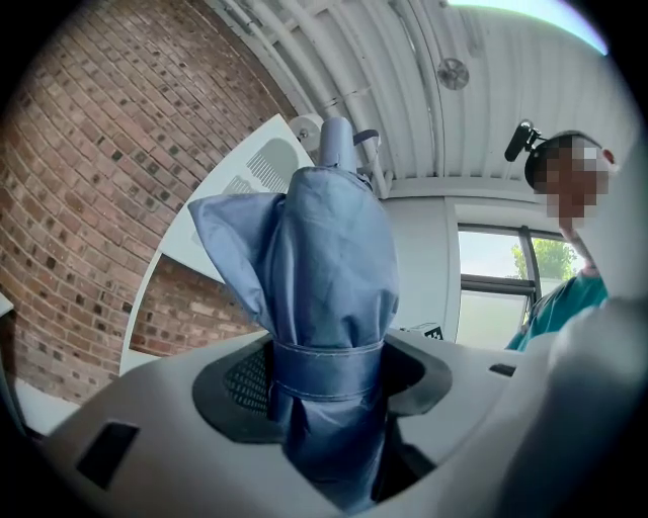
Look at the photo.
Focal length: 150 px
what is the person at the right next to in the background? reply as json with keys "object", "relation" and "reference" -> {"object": "person", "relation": "next to", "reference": "window"}
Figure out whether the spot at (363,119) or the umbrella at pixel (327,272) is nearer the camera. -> The umbrella at pixel (327,272) is in front.
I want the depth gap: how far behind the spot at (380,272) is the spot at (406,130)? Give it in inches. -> The spot at (406,130) sits 38.8 inches further back.
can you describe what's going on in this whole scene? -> a folded blue umbrella stands upright in the middle of a wide, fisheye-style view, surrounded by pale gripper parts. there's a brick wall on the left, a white ceiling with pipes above, and a person in a teal top near a window on the right.
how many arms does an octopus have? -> eight
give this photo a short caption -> a folded blue umbrella held upright in a gripper, with a brick wall and a person in the background.
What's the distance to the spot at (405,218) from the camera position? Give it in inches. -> Depth: 57.2 inches.
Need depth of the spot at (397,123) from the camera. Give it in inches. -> I'd say 40.8 inches.
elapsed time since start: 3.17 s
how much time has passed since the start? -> 3.17 s
